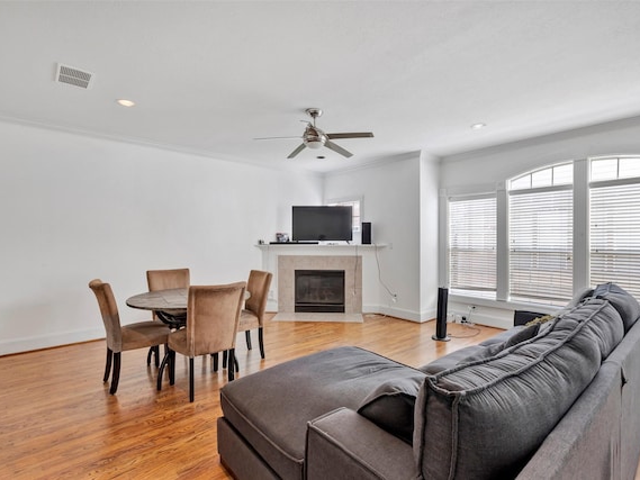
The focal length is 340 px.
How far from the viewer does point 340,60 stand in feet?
8.06

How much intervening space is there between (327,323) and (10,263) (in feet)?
12.6

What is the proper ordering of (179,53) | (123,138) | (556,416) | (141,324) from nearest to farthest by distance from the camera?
(556,416)
(179,53)
(141,324)
(123,138)

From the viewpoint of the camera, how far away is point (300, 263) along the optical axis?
570cm

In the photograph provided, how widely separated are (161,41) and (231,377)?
2594 mm

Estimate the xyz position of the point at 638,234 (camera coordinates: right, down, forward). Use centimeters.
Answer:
(340, -6, 360)

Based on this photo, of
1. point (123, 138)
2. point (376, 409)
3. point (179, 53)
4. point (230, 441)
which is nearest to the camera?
point (376, 409)

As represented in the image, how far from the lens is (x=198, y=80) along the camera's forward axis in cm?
277

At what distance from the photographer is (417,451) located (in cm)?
89

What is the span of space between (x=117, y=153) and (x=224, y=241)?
1.85 metres

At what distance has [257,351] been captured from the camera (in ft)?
12.4

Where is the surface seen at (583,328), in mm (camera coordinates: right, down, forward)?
(1044, 352, 1338)

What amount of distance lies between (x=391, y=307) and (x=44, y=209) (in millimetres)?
4774

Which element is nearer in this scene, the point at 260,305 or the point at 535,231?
the point at 260,305

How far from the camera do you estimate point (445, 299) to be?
4.15 meters

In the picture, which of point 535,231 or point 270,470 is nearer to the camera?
point 270,470

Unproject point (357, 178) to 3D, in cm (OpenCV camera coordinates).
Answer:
(66, -110, 600)

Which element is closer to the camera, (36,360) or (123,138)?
(36,360)

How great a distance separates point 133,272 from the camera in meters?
4.45

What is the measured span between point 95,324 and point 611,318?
494 centimetres

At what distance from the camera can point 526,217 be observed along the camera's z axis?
4.46m

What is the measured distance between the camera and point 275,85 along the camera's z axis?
2860mm

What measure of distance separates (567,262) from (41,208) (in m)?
6.20
